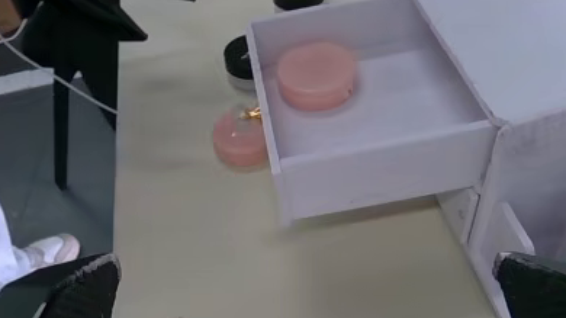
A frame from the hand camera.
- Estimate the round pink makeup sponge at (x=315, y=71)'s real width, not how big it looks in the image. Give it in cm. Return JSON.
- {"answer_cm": 5.0}
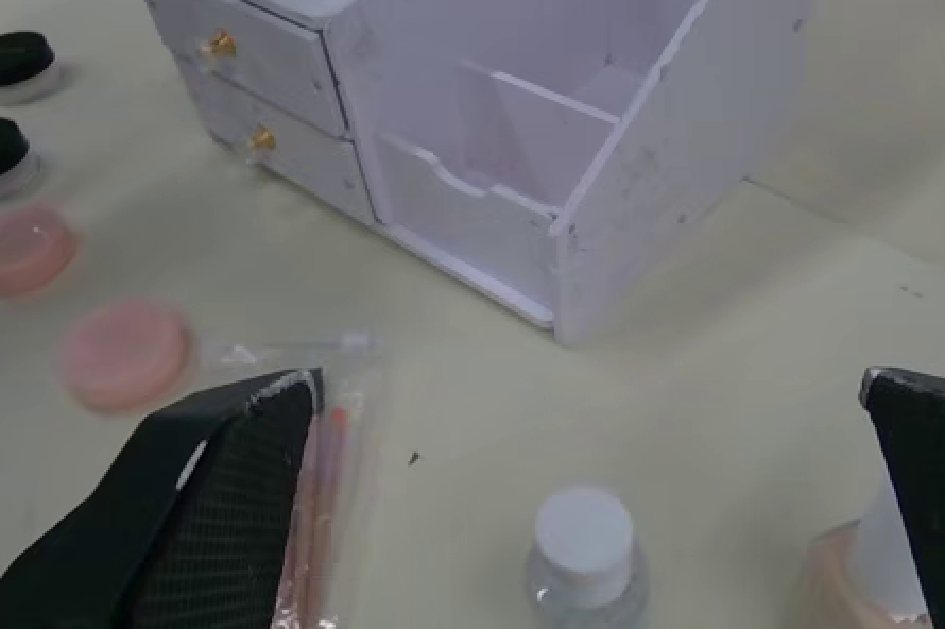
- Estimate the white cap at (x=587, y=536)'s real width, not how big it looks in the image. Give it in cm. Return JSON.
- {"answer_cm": 2.0}
